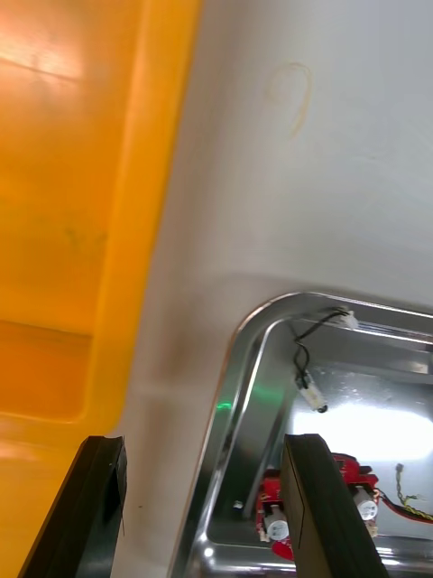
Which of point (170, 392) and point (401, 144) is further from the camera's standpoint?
point (170, 392)

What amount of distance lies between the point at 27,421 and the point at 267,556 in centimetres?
24.5

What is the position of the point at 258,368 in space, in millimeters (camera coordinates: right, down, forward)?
(32, 56, 225)

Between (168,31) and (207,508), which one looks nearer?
(168,31)

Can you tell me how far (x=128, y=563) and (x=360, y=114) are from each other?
1.177ft

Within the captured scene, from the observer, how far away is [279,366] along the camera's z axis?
226 mm

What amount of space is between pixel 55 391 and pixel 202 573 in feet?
0.689

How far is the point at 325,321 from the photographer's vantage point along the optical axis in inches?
8.53

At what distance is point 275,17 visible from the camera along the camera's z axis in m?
0.164

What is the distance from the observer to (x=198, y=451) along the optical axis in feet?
0.812

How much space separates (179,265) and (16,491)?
8.01 inches

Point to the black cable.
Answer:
[302,356]

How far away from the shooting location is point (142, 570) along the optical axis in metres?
0.286

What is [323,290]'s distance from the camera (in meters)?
0.212

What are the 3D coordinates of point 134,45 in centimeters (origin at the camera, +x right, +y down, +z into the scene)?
(-3.4, -10.9, 16.4)

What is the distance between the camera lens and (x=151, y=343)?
21.8 cm

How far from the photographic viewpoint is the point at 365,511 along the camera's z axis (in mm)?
241

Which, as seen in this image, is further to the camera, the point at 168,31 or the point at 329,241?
the point at 329,241
